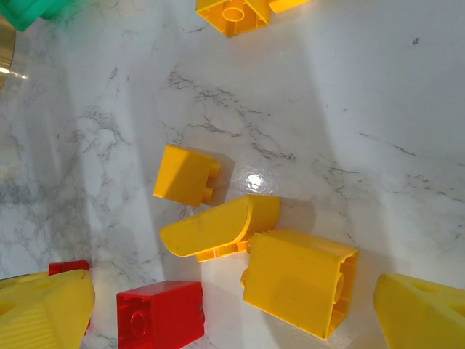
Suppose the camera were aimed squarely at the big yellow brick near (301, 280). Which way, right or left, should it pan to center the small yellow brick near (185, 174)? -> left
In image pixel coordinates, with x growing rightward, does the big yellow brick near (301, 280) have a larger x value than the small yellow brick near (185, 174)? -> yes
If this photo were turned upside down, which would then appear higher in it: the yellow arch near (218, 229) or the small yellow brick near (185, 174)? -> the yellow arch
